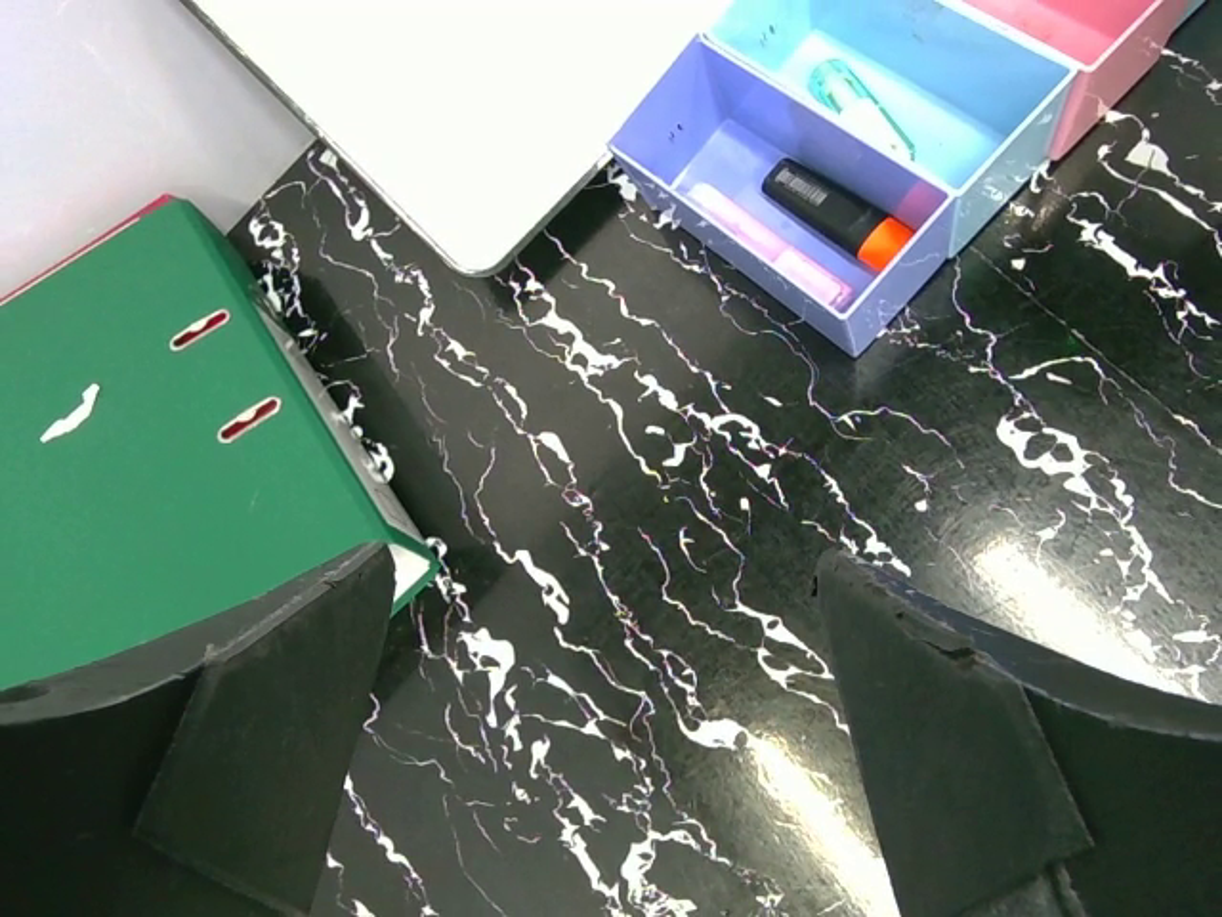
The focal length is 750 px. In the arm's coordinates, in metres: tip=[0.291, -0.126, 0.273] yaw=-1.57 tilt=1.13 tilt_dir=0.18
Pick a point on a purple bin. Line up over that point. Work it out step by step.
Purple bin: at (711, 119)
Going straight down, the gripper lands at: (778, 612)
Offset right in the picture ≈ -0.026 m
Offset up in the picture ≈ 0.290 m
Picture right, in the arm's axes = (cos(yaw), sin(yaw)) = (cos(-1.57), sin(-1.57)) = (0.001, -1.000)
Picture up, in the arm's axes = (-sin(yaw), cos(yaw)) = (1.000, 0.001)
Move = offset right × picture right + offset up × picture up = -0.026 × (0.001, -1.000) + 0.290 × (1.000, 0.001) = (0.290, 0.026) m
New position = tip + move = (0.291, -0.126) + (0.290, 0.026) = (0.581, -0.100) m
Length of the move = √(0.290² + 0.026²) = 0.291 m
Lined up before moving (within 0.02 m)? 0.291 ≥ 0.02, so no
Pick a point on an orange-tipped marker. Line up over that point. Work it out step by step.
Orange-tipped marker: at (835, 207)
Going straight down, the gripper lands at: (778, 612)
Offset right in the picture ≈ 0.042 m
Offset up in the picture ≈ 0.215 m
Picture right, in the arm's axes = (cos(yaw), sin(yaw)) = (cos(-1.57), sin(-1.57)) = (0.001, -1.000)
Picture up, in the arm's axes = (-sin(yaw), cos(yaw)) = (1.000, 0.001)
Move = offset right × picture right + offset up × picture up = 0.042 × (0.001, -1.000) + 0.215 × (1.000, 0.001) = (0.215, -0.042) m
New position = tip + move = (0.291, -0.126) + (0.215, -0.042) = (0.506, -0.168) m
Length of the move = √(0.215² + (-0.042)²) = 0.219 m
Lined up before moving (within 0.02 m)? 0.219 ≥ 0.02, so no
